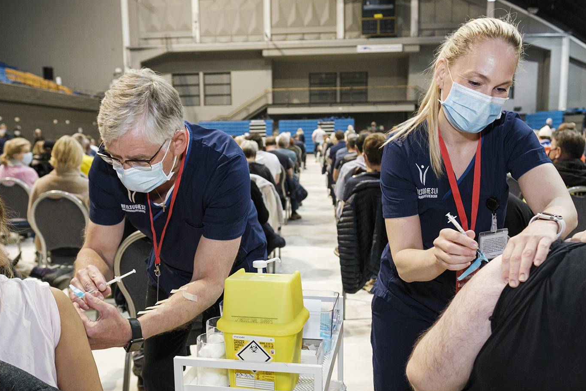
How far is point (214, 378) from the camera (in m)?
1.217
